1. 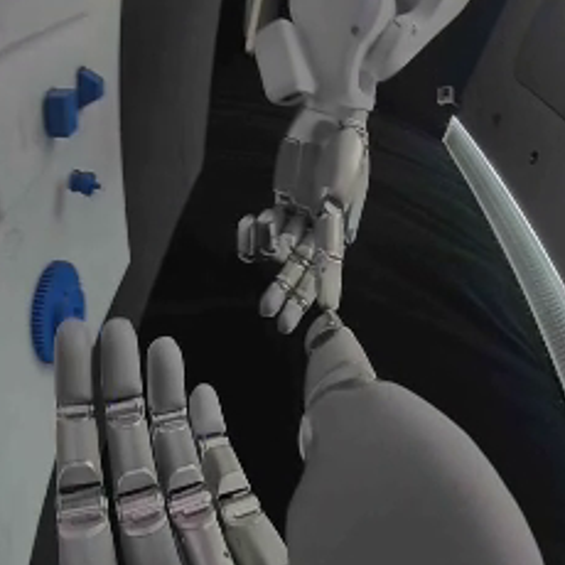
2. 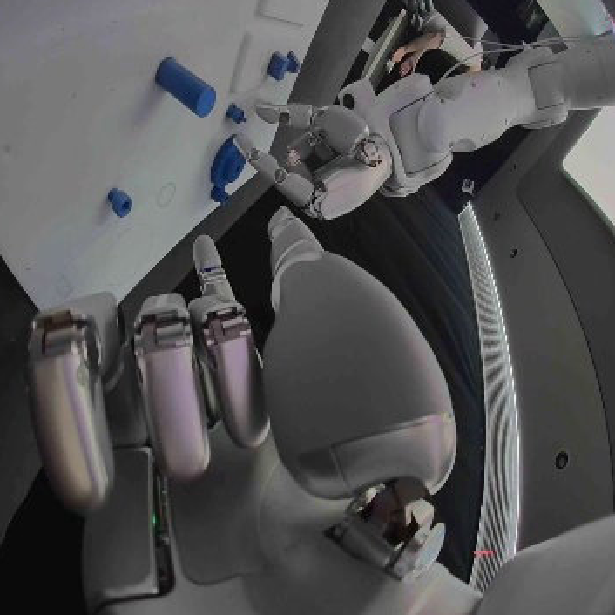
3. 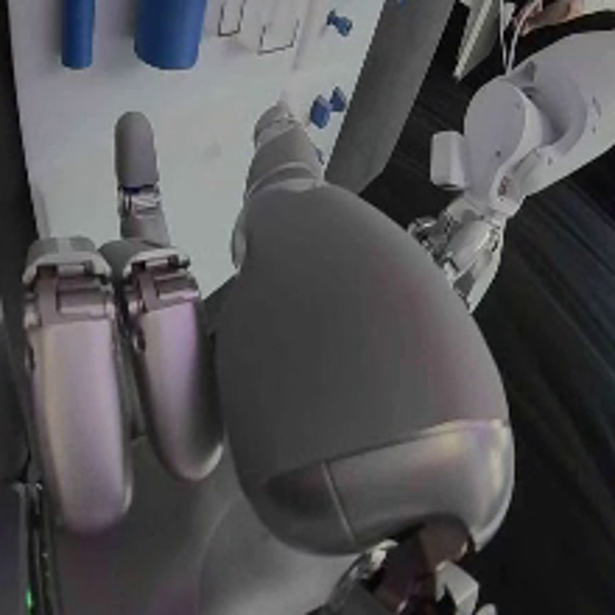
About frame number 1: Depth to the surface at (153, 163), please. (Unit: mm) 442 millimetres
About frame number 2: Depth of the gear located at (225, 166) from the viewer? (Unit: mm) 244 millimetres
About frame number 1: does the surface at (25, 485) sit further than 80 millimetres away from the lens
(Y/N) Y
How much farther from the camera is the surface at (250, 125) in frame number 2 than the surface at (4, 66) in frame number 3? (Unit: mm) 156 millimetres
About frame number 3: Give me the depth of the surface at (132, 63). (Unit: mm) 158 millimetres
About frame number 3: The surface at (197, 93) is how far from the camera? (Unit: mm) 211 millimetres
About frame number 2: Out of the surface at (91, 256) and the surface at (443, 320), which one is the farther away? the surface at (443, 320)
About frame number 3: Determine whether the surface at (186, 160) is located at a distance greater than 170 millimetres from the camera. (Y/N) Y
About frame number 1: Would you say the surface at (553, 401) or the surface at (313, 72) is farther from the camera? the surface at (553, 401)
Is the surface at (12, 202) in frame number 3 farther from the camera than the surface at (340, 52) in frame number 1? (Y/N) N
